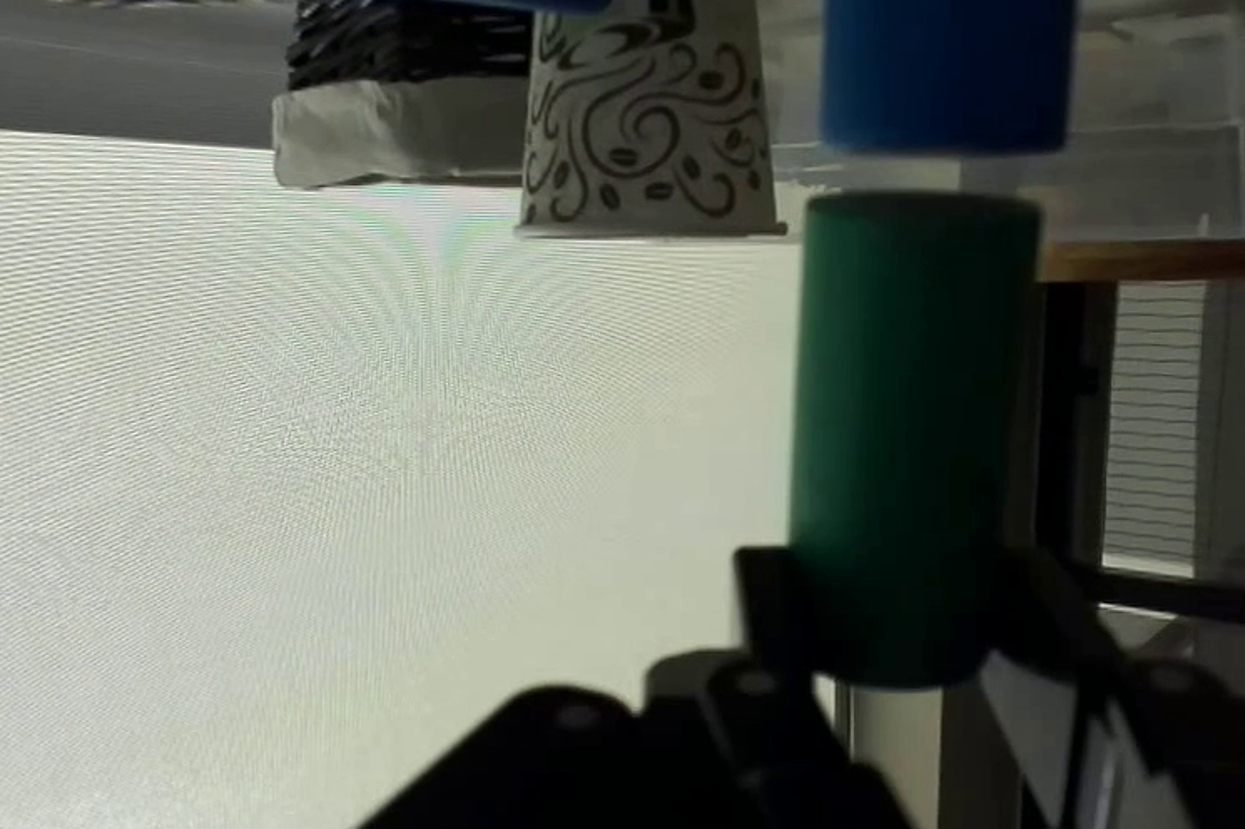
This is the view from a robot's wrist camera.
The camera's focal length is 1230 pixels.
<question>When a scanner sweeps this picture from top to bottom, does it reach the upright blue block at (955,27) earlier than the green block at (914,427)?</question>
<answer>yes</answer>
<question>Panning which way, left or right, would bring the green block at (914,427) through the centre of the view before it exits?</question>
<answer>right</answer>
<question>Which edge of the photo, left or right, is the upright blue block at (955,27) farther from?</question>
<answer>left</answer>
